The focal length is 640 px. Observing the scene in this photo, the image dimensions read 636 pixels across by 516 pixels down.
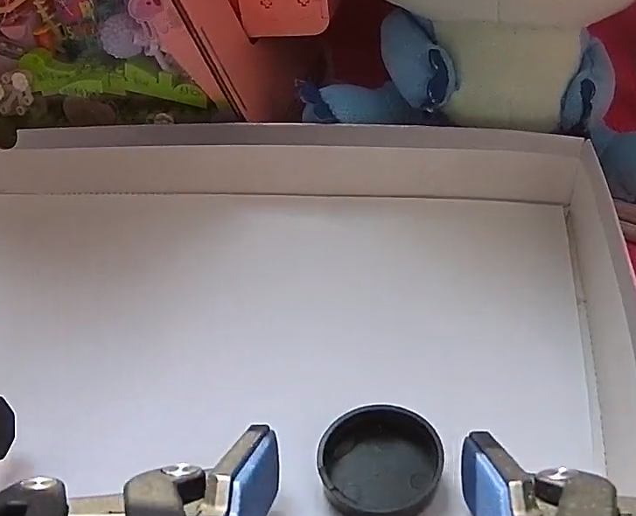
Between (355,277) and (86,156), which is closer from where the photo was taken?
(355,277)

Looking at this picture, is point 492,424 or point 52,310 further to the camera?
point 52,310

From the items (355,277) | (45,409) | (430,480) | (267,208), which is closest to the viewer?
(430,480)

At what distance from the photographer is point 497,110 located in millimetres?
241

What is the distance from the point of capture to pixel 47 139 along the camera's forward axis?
279 mm

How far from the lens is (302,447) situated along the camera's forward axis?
18.3 centimetres

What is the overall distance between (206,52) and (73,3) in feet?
0.240

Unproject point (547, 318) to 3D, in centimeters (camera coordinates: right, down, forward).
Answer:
(7.6, 2.0, 20.8)

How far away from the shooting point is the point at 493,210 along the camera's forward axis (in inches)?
9.85

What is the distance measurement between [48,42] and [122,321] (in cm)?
14.5

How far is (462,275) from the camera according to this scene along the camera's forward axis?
0.227 metres

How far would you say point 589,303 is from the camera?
8.17 inches

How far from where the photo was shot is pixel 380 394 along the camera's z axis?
19.4cm

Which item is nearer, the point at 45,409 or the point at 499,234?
the point at 45,409

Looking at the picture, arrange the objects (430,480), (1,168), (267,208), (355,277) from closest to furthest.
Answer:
(430,480)
(355,277)
(267,208)
(1,168)

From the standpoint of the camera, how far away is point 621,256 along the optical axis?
185mm

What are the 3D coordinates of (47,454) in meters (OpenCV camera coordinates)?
(-0.086, 0.060, 0.187)

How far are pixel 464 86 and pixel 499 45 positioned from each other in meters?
0.021

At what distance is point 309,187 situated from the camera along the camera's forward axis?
0.871ft

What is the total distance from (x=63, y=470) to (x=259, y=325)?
81 millimetres

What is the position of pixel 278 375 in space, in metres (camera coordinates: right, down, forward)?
(-0.013, 0.037, 0.203)

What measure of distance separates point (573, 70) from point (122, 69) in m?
0.190

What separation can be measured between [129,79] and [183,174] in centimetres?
5.1
